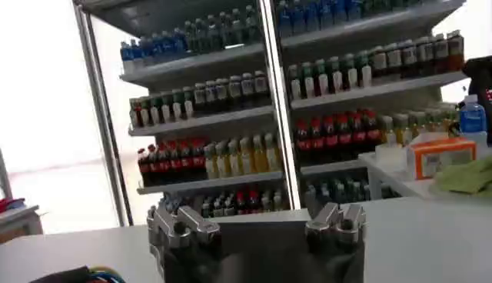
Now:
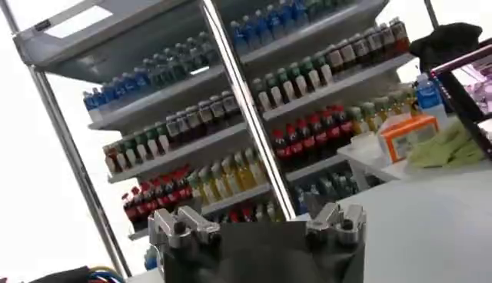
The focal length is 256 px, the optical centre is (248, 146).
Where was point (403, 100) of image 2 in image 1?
[441, 120]
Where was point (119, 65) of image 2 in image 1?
[160, 23]
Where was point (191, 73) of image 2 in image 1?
[229, 46]
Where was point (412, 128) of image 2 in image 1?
[447, 148]
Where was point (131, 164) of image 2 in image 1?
[153, 122]
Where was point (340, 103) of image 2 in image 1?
[373, 108]
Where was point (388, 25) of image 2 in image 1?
[445, 37]
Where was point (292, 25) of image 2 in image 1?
[342, 17]
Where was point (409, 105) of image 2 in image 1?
[445, 126]
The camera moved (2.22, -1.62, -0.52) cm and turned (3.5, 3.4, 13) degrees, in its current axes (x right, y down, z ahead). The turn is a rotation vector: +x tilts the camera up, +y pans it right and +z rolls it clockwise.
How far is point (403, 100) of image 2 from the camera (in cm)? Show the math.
Same point in image 1: (441, 120)
Lens distortion: small
Without the rotation = (441, 120) rotated by (-3.5, -3.4, -13) degrees = (408, 97)
Disparity in x = 408 − 403 = 5 px, too small to triangulate
Estimated depth ≈ 132.3 cm
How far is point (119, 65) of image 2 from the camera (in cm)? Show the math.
Same point in image 1: (160, 23)
Lens distortion: small
Without the rotation = (160, 23) rotated by (-3.5, -3.4, -13) degrees = (121, 63)
Disparity in x = 121 − 119 = 2 px, too small to triangulate
Estimated depth ≈ 164.2 cm
